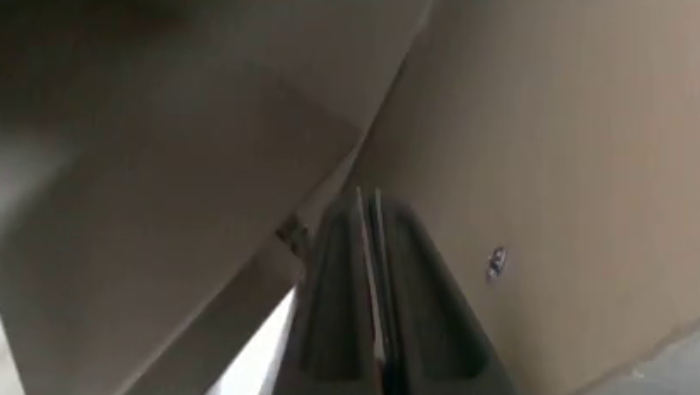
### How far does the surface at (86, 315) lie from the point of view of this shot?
30.6cm.

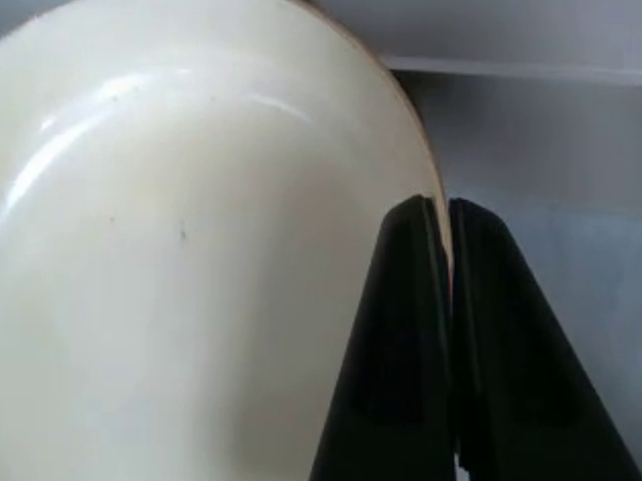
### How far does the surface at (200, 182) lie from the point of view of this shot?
15.6cm.

